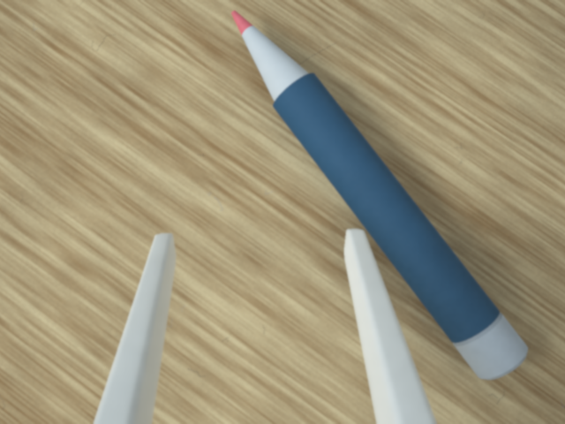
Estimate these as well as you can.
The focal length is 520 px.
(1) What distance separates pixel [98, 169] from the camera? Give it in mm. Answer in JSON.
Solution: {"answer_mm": 145}
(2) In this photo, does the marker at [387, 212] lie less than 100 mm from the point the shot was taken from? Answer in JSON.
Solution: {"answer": false}
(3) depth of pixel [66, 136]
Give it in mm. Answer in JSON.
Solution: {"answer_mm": 145}
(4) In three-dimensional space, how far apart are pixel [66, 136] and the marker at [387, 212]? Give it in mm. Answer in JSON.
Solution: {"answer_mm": 92}
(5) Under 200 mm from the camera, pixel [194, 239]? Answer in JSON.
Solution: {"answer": true}
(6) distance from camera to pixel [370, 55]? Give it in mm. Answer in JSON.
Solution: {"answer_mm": 158}
